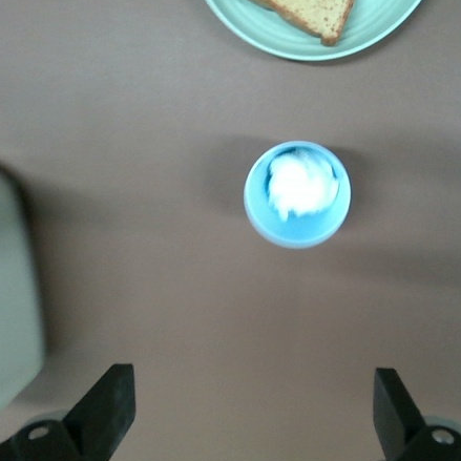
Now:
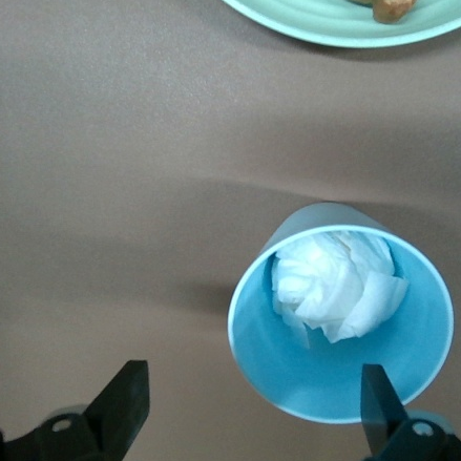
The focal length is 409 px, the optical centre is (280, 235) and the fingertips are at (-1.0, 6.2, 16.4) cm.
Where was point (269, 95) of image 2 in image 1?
[267, 86]
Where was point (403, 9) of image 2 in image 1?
[333, 41]
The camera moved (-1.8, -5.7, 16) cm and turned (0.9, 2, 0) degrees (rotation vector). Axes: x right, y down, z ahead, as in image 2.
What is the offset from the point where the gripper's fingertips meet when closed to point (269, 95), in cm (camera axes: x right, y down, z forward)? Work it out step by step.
In image 1: (267, 86)
Lens distortion: small
With the camera's turn undone = (267, 86) rotated by (-0.9, -2, 0) degrees = (253, 93)
Disparity in x = 253 - 269 = -16 px
Pixels from centre = 253 - 280 = -27 px
Depth = (focal length * move right - pixels from centre * move ahead) / disparity = (409 * (-1.8) - (-27) * 16) / (-16) = (-736.2 - (-432)) / (-16) = -304.2 / (-16) = 19.0 cm
Right of the camera = (x - centre x) * depth / focal length = (269 - 280) * 19.0 / 409 = -0.5 cm
Down from the camera = (y - centre y) * depth / focal length = (95 - 235) * 19.0 / 409 = -6.5 cm
Offset = (right, down, depth) - fingertips = (-0.5, -6.5, 19.0) - (-1.0, 6.2, 16.4) = (0.5, -12.7, 2.6) cm
Would closing now pinch that exact spot? no
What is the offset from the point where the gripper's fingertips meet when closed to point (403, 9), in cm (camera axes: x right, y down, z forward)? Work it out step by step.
In image 1: (333, 41)
Lens distortion: small
With the camera's turn undone = (333, 41) rotated by (-0.9, -2, 0) degrees = (318, 50)
Disparity in x = 318 - 403 = -85 px
Pixels from centre = 318 - 280 = 38 px
Depth = (focal length * move right - pixels from centre * move ahead) / disparity = (409 * (-1.8) - 38 * 16) / (-85) = (-736.2 - 608) / (-85) = -1344.2 / (-85) = 15.8 cm
Right of the camera = (x - centre x) * depth / focal length = (403 - 280) * 15.8 / 409 = 4.8 cm
Down from the camera = (y - centre y) * depth / focal length = (9 - 235) * 15.8 / 409 = -8.7 cm
Offset = (right, down, depth) - fingertips = (4.8, -8.7, 15.8) - (-1.0, 6.2, 16.4) = (5.8, -14.9, -0.6) cm
Would closing now pinch that exact spot? no
